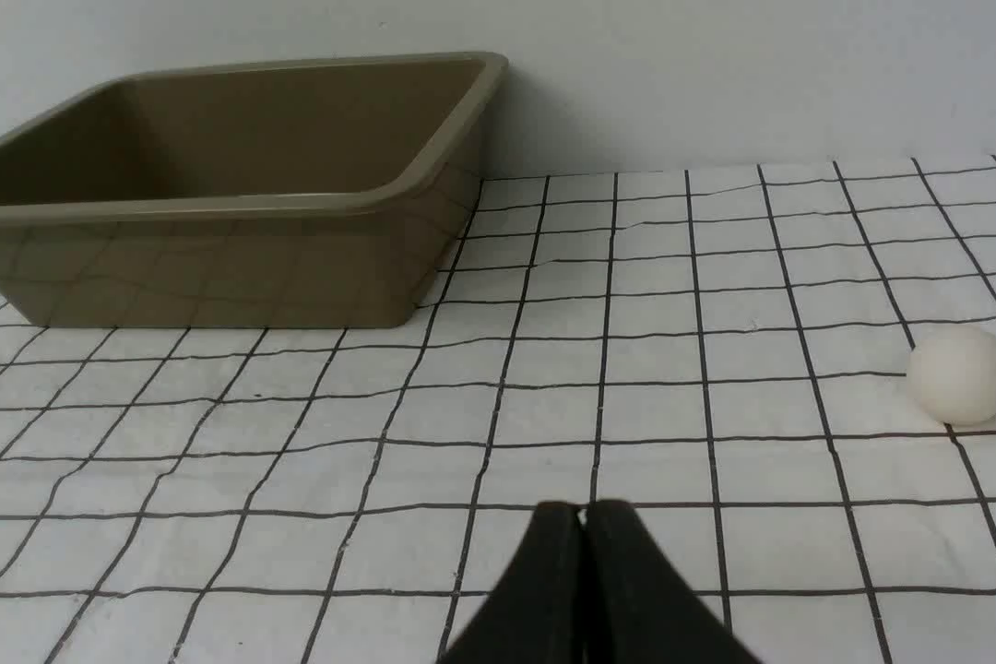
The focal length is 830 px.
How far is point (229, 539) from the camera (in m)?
0.340
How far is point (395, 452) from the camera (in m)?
0.373
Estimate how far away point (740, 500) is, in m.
0.326
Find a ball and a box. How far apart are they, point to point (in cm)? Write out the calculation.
Ball: pixel (961, 374), depth ≈ 33.5 cm
Box: pixel (225, 268), depth ≈ 43.7 cm
Offset across the image ≈ 33.7 cm
Depth offset = 43.7 - 33.5 = 10.2 cm
Total distance = sqrt(offset across the image^2 + depth offset^2) = sqrt(33.7^2 + 10.2^2) = 35.2 cm
